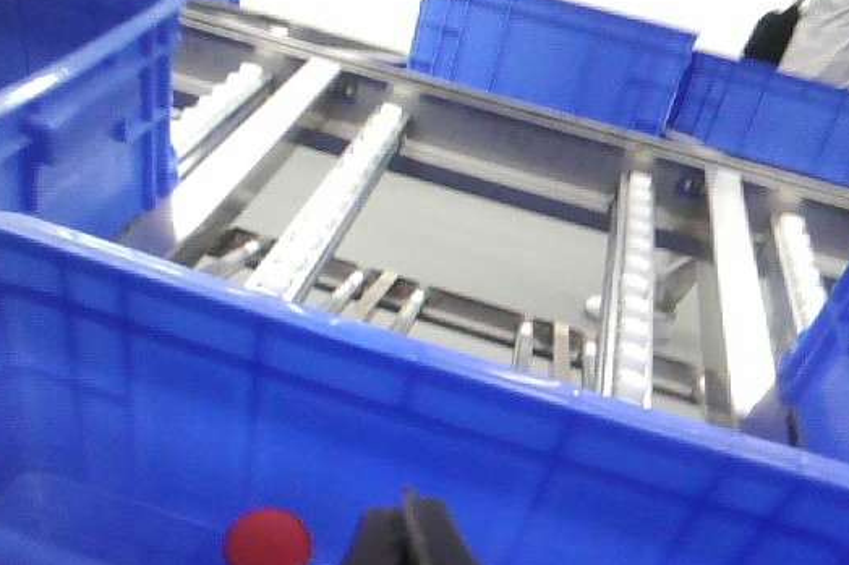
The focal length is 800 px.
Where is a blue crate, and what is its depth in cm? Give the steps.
Location: (561, 55)
Edges: (418, 19), (678, 85)
Apparent size = √((678 - 418)² + (85 - 19)²) = 268 px
True size ≈ 42.8 cm
Depth = focal length · true size / apparent size = 800 · 42.8 / 268 = 127.8 cm
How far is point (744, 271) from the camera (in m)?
0.767
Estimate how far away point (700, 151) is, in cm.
98.7
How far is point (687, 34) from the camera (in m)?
1.233
